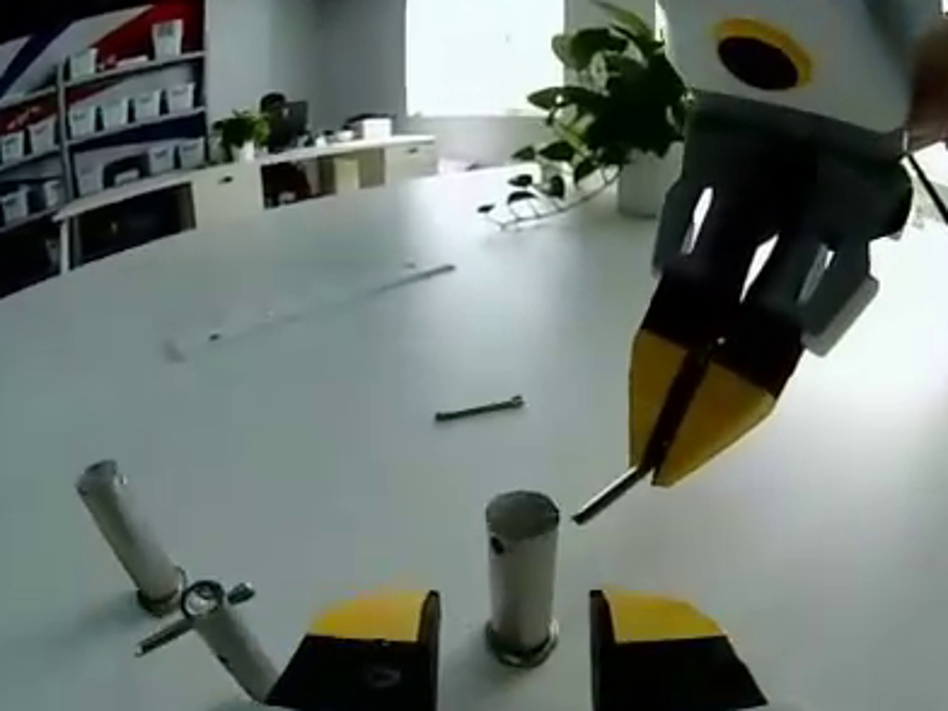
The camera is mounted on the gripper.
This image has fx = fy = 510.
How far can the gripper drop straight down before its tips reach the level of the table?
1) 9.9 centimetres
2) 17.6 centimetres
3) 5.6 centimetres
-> 3
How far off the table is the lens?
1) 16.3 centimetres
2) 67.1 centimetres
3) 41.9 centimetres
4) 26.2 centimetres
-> 1
